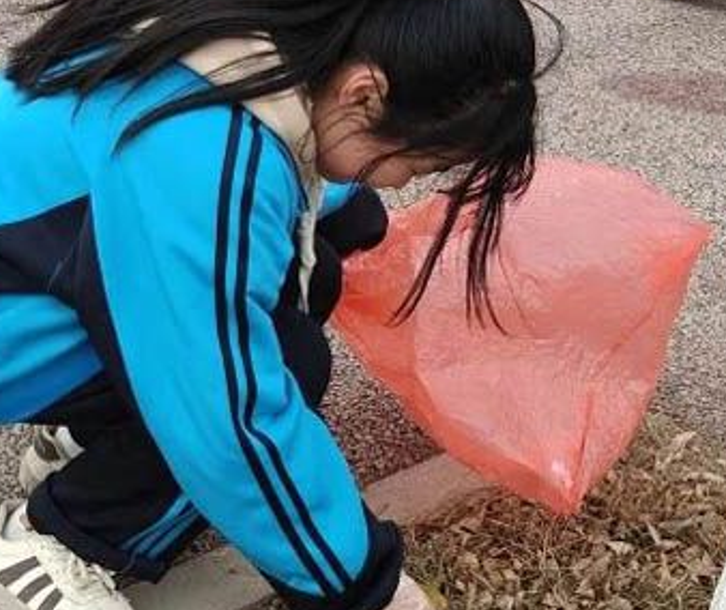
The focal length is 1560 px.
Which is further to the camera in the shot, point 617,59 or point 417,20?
point 617,59

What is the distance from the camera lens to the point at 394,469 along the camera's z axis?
2.38 m

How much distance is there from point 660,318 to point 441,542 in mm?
436

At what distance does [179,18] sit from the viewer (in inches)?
65.7

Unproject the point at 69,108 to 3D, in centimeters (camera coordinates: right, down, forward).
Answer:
(-33, -22, 171)

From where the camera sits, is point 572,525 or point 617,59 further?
point 617,59

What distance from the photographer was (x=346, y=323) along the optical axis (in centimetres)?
225

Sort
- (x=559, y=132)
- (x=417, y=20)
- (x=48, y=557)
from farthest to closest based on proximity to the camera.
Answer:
(x=559, y=132)
(x=48, y=557)
(x=417, y=20)

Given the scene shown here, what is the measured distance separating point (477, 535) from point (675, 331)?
764 millimetres

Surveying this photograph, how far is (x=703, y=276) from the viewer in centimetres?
300

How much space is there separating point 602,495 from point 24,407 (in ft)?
2.89

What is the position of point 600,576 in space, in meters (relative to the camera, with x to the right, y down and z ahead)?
(0.31, 0.36, 2.15)

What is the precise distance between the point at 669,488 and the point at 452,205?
71 centimetres

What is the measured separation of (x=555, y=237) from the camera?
7.46 feet

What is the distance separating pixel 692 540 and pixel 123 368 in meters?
0.94

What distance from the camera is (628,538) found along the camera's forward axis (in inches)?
88.2

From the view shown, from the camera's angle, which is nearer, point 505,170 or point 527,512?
point 505,170

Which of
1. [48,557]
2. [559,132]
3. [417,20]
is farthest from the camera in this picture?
[559,132]

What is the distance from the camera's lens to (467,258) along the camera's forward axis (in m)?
2.19

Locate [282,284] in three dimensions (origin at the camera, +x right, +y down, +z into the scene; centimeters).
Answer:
(-9, -2, 176)

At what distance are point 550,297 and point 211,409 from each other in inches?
28.8

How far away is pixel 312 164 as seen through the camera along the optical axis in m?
1.76

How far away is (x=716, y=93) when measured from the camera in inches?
149
